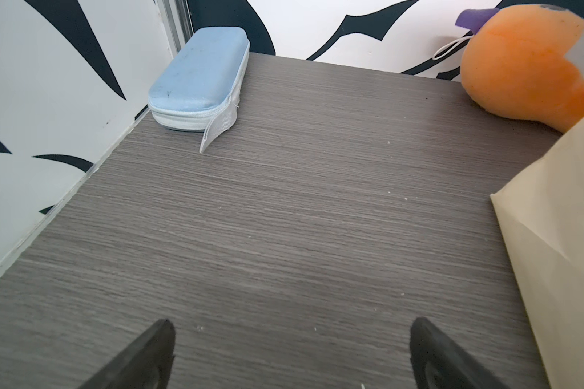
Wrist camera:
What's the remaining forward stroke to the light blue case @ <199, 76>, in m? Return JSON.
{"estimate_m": 0.220}

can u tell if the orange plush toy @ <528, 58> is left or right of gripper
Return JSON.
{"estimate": "right"}

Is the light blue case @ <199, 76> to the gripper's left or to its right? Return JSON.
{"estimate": "left"}

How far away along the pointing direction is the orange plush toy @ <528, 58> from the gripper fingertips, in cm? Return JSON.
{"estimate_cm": 20.2}

